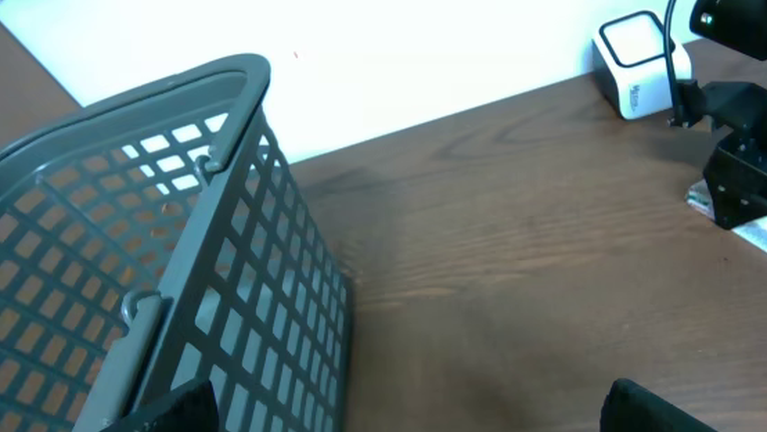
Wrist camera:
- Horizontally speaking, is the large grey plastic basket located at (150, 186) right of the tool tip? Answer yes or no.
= No
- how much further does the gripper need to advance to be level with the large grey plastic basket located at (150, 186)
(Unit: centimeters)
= 35.5
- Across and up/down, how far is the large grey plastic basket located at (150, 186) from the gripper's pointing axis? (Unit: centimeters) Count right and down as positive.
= (-26.0, 7.3)
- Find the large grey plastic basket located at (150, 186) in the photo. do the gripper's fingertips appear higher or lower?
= Lower
